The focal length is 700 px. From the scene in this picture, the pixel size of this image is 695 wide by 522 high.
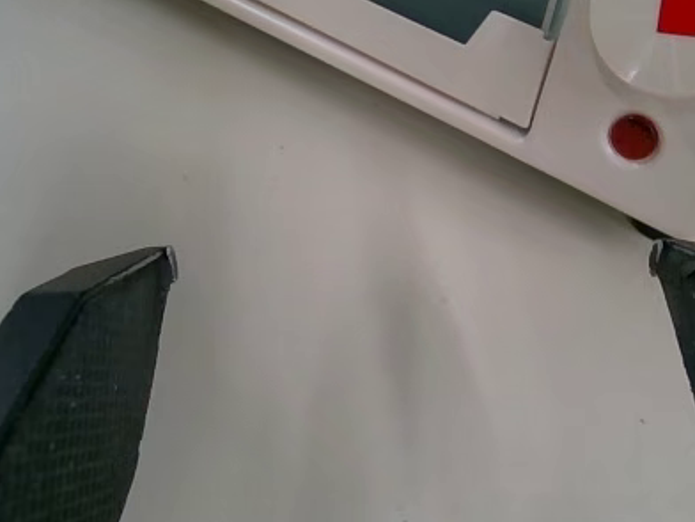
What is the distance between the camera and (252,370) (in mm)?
187

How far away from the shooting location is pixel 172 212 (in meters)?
0.226

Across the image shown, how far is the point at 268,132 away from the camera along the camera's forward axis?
0.260 m

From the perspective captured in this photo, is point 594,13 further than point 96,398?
Yes

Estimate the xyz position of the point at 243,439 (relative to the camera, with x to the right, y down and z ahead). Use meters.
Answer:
(-0.025, 0.043, 0.174)

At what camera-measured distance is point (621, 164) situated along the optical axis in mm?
194

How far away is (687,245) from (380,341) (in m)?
0.110

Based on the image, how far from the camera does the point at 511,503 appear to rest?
16.5cm

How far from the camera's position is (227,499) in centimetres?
16.4

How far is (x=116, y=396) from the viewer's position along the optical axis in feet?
0.270

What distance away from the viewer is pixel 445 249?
8.79 inches

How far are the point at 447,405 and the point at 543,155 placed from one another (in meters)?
0.079

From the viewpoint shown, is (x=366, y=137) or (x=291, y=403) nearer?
(x=291, y=403)

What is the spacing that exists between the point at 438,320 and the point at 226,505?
0.255 ft

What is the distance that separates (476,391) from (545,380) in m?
0.020

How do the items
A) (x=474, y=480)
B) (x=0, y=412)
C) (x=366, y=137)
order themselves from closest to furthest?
(x=0, y=412), (x=474, y=480), (x=366, y=137)

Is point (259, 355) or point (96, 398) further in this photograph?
point (259, 355)

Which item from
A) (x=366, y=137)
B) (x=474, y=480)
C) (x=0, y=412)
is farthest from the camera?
(x=366, y=137)

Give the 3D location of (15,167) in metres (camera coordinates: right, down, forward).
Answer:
(-0.110, -0.031, 0.236)

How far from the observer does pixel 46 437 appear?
2.65 inches

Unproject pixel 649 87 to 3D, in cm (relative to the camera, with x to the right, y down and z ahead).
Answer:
(7.7, -4.4, 17.1)

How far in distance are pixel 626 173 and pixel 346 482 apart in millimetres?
114

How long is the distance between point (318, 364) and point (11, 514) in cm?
13.0
